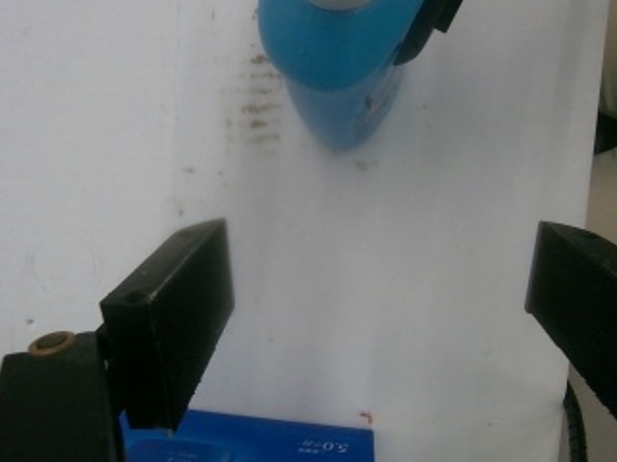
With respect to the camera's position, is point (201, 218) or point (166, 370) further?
point (201, 218)

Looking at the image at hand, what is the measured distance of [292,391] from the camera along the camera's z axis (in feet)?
1.04

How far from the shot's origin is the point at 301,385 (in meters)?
0.32

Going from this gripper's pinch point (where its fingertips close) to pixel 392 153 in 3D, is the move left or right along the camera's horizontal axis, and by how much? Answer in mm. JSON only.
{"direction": "right", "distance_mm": 42}

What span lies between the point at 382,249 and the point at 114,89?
22.7 centimetres

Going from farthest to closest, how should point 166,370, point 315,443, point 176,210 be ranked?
point 176,210, point 315,443, point 166,370

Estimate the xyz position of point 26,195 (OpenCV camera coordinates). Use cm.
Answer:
(-21.2, -2.7, 33.0)

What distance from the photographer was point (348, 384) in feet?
1.02

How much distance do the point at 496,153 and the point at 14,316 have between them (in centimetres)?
38.2

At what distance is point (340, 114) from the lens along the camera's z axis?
19.5 cm

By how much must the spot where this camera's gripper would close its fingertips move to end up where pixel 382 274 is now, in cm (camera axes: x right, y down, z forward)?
(3.6, 2.4, 18.9)

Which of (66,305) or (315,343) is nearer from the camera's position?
(315,343)

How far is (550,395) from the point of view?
0.962 feet

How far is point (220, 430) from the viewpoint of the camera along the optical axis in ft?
0.99

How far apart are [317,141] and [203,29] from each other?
114mm

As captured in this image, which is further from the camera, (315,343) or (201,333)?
(315,343)

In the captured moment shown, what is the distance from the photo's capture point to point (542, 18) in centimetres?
27.6

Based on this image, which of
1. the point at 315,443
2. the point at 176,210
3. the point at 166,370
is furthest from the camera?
the point at 176,210

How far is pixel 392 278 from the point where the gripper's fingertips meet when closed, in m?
0.20

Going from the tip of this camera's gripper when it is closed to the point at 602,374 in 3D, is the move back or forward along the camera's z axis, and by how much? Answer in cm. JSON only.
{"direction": "back", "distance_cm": 3.7}

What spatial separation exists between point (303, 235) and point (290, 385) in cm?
11.4

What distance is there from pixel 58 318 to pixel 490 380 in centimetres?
32.9

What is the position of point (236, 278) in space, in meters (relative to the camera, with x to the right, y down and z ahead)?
(-0.053, 0.035, 0.315)

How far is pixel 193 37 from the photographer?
0.30 metres

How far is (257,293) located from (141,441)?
12.3 cm

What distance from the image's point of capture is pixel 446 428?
304 millimetres

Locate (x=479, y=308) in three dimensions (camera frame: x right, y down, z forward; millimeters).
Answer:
(124, 57, 295)
